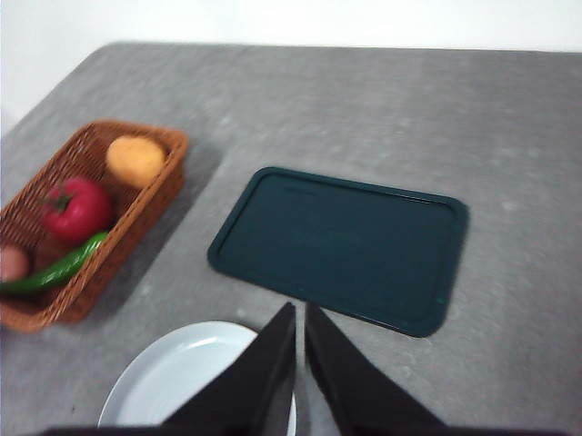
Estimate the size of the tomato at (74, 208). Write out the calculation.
Actual span ≈ 7.3 cm
Opposite edges: (61, 185), (90, 235)
Span in the image = √((90 - 61)² + (235 - 185)²) = 58 px
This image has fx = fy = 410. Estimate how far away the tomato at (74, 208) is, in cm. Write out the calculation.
Distance from the camera = focal length · actual span / span in the image = 410 · 7.3 / 58 = 51.6 cm
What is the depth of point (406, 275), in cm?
41.5
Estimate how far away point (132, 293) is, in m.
0.481
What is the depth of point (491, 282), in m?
0.397
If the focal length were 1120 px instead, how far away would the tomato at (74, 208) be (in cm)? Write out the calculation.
Distance from the camera = focal length · actual span / span in the image = 1120 · 7.3 / 58 = 141.0 cm
